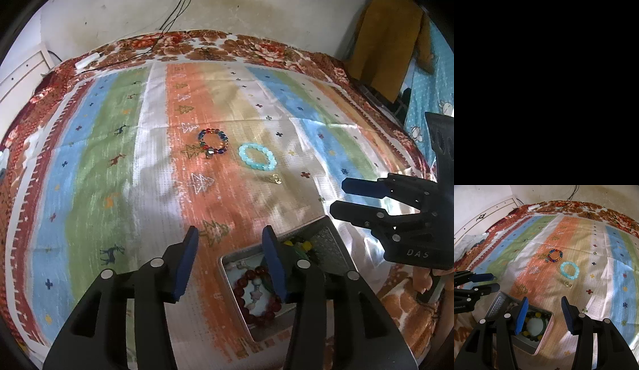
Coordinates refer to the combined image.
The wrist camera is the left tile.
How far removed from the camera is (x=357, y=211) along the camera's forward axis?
0.373 feet

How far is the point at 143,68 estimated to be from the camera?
472mm

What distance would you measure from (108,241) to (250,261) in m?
0.19

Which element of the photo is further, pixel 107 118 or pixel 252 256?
pixel 107 118

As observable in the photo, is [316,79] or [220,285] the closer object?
[220,285]

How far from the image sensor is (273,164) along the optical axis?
1.013 feet

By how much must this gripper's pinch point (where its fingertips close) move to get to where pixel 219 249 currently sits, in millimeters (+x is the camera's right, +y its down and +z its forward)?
(-13, 43, 83)

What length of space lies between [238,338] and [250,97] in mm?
519

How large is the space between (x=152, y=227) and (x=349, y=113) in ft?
2.68

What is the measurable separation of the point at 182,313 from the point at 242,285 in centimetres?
8.0

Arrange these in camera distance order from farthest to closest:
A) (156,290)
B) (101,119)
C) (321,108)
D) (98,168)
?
(321,108) > (101,119) > (98,168) > (156,290)

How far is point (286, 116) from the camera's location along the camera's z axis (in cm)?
40.7

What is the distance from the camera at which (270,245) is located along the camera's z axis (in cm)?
9.5

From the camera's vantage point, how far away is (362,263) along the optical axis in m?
0.22

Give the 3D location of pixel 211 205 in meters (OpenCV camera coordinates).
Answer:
(-0.025, 0.024, 0.245)

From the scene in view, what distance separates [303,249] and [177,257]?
0.18 metres

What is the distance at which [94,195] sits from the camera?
210mm

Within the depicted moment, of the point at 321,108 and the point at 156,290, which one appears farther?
the point at 321,108

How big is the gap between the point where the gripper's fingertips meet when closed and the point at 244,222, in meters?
0.11

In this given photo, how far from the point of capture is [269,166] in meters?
0.31

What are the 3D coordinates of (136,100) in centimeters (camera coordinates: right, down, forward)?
(-24.1, -22.3, 35.9)

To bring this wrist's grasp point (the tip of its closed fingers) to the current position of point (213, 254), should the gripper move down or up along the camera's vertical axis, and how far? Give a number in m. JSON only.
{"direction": "down", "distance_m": 0.048}

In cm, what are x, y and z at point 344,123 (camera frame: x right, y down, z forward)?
(40.8, -22.9, 49.2)

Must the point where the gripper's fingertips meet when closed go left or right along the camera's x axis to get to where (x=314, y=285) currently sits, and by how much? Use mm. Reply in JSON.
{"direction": "right", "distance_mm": 35}

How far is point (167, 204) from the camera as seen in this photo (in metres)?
0.23

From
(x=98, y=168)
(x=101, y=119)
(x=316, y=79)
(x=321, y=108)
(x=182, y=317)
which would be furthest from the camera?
(x=316, y=79)

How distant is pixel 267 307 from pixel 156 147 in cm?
30.2
